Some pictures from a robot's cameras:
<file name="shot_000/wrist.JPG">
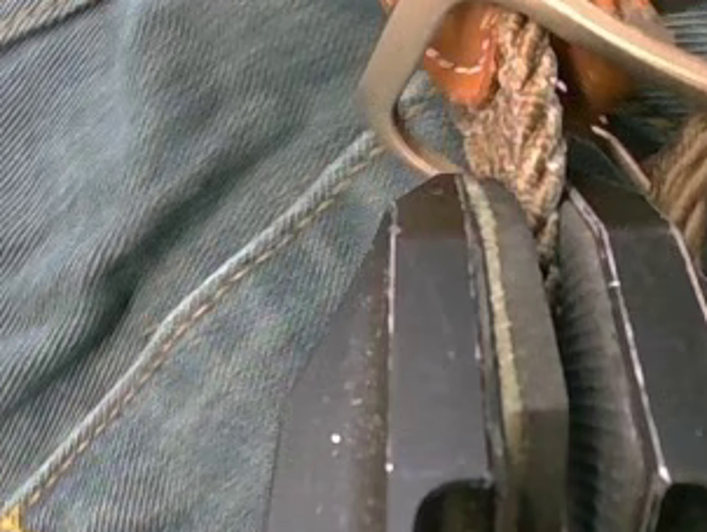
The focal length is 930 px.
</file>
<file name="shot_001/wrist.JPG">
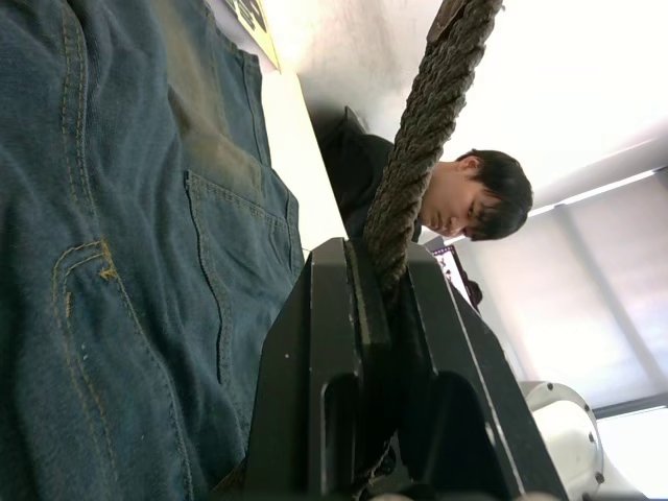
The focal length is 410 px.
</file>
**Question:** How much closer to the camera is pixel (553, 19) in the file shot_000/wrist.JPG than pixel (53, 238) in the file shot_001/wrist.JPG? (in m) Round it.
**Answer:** 0.08

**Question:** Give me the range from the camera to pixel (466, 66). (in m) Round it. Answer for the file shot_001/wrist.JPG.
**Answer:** 0.07

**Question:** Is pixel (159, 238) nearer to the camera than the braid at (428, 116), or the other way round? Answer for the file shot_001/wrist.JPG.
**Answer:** braid at (428, 116)

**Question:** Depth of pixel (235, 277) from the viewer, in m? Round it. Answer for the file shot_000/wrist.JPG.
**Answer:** 0.14

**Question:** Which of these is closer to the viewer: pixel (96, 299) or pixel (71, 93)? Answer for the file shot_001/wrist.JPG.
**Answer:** pixel (96, 299)

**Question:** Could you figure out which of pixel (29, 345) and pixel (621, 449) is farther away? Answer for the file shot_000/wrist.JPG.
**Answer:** pixel (29, 345)

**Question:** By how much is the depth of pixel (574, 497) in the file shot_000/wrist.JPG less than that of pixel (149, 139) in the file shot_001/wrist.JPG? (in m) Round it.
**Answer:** 0.17

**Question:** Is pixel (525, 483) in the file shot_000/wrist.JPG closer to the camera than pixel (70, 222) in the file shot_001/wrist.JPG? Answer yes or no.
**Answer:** yes

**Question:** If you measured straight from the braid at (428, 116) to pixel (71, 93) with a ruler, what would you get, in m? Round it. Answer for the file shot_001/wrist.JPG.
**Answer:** 0.19

